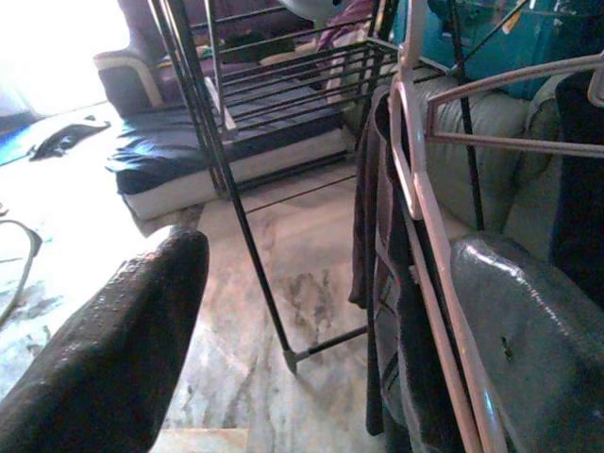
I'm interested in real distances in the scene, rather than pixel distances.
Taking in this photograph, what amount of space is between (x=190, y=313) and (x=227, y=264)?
1103 mm

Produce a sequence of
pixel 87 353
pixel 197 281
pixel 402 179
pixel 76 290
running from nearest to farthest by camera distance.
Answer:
pixel 87 353, pixel 197 281, pixel 402 179, pixel 76 290

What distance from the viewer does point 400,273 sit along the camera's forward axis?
0.223 m

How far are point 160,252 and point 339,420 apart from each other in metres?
0.817

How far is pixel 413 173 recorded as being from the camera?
0.191 meters

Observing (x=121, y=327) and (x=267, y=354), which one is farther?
(x=267, y=354)

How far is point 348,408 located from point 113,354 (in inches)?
32.92

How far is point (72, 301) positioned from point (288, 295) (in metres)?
0.652

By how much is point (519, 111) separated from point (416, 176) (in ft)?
2.605

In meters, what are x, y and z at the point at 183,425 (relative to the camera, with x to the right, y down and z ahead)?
(-0.263, 0.427, 0.825)

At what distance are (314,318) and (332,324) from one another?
0.049 metres

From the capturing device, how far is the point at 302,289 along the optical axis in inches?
41.72

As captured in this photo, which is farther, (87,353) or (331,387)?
(331,387)

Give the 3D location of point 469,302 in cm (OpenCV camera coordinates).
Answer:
(3.9, 1.8, 9.3)

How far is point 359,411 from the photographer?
79.7cm

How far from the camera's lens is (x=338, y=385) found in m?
0.842

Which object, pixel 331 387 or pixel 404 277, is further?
pixel 331 387

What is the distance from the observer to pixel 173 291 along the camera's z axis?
75 mm

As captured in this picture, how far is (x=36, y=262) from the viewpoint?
1.281m

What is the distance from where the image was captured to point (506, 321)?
7.7cm

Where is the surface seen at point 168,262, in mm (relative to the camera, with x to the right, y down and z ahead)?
(-27, 7, 76)

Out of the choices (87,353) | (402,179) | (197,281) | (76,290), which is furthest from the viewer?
(76,290)

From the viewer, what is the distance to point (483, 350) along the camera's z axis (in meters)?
0.087
